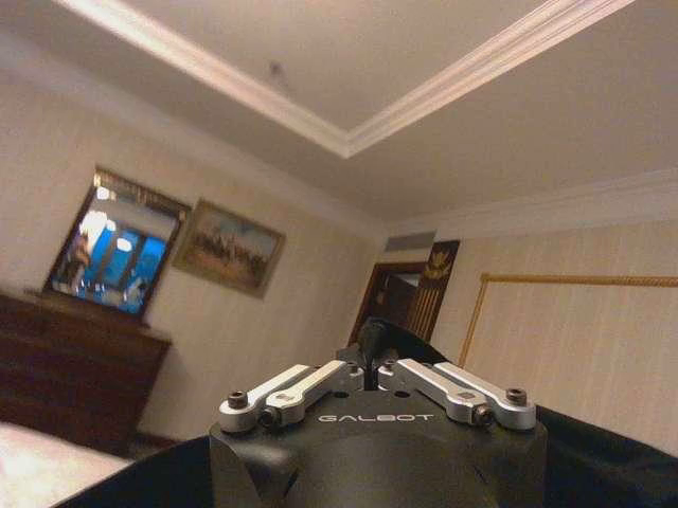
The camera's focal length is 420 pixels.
Of point x=292, y=291 and point x=645, y=433, is the latter farther from the camera?
[A] No [B] Yes
Answer: A
Between point x=249, y=141 and point x=584, y=222, what's the distance?
[A] 2.3 metres [B] 6.3 metres [C] 1.4 metres [D] 3.8 metres
Answer: A
How far does the camera sit from point x=585, y=258?
[A] 2.1 metres [B] 1.0 metres
Answer: A
Is point x=249, y=141 more in the foreground than point x=584, y=222?
[A] No [B] Yes
Answer: A
Depth check: which is nearer the camera, point x=0, y=170 or point x=582, y=307?
[A] point x=0, y=170 [B] point x=582, y=307
Answer: B
Find the distance between point x=645, y=433 and point x=585, y=258.
[A] 1.2 metres [B] 1.7 metres [C] 0.9 metres
Answer: C
